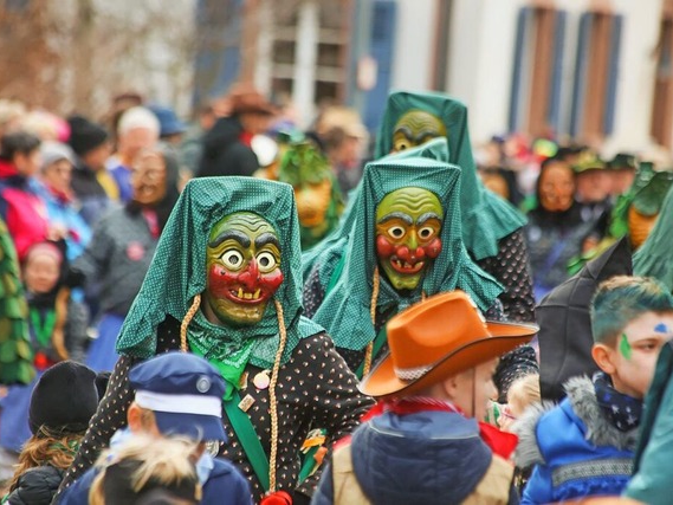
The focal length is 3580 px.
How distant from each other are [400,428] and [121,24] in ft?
120

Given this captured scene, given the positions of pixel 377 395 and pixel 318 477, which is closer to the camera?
pixel 377 395

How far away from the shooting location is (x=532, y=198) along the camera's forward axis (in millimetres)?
26400

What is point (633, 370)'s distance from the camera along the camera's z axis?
9.67 metres

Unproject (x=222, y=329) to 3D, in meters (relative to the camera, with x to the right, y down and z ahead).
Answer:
(-0.37, 0.25, 11.78)

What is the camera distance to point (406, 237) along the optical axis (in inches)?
549

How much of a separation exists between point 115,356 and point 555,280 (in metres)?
4.37

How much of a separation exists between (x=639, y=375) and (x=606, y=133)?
54.0 m

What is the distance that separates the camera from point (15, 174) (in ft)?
76.4

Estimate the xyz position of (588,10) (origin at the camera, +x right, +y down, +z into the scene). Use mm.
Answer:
(4433, -4266, 62888)

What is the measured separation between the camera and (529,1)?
2428 inches

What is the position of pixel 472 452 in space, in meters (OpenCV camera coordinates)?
(0.34, 0.50, 8.95)

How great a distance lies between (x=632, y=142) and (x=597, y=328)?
5477 centimetres

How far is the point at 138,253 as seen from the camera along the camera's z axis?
20.6 metres

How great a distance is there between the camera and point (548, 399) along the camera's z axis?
11607 mm

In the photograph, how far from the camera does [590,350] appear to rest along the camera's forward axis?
40.0 feet

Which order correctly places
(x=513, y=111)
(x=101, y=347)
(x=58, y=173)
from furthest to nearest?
(x=513, y=111) → (x=58, y=173) → (x=101, y=347)

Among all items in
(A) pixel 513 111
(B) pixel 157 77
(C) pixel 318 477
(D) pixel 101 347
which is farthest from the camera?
(A) pixel 513 111

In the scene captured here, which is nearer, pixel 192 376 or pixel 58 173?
pixel 192 376

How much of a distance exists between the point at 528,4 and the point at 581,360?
49.9m

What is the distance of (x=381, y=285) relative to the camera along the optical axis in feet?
46.2

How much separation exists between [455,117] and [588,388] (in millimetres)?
7813

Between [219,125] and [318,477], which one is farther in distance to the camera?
[219,125]
